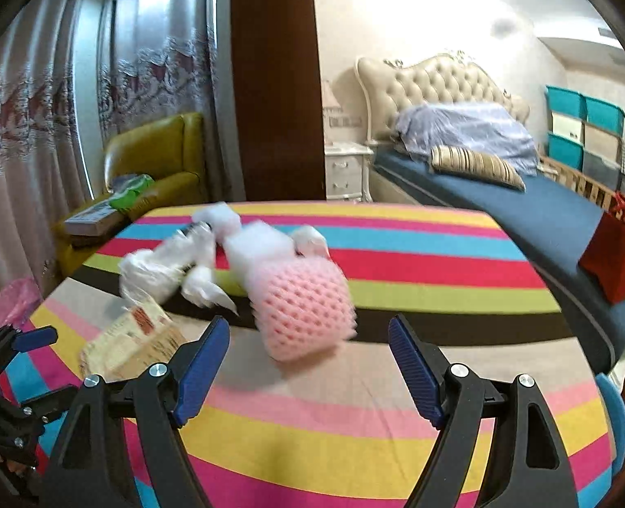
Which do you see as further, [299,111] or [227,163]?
[227,163]

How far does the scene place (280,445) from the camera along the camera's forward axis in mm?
131

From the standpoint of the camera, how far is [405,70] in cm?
147.6

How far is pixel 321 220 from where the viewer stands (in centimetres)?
40.7

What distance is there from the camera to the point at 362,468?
4.43 inches

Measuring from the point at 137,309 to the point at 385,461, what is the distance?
0.220 m

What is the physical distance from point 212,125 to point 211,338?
6.021 feet

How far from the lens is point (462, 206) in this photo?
0.918m

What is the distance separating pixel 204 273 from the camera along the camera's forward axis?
0.805 ft

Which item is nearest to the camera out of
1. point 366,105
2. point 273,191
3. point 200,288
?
point 200,288

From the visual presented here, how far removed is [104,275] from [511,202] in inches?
51.86

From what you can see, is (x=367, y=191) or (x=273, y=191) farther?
(x=367, y=191)

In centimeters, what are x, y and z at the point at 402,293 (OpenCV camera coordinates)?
(9.4, 4.1, 24.9)

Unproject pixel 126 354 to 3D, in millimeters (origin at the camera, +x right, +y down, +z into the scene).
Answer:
(-135, 73, 135)

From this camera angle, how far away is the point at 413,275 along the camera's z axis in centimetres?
27.3

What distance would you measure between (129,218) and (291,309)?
4.464ft

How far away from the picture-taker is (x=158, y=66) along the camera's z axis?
4.050ft
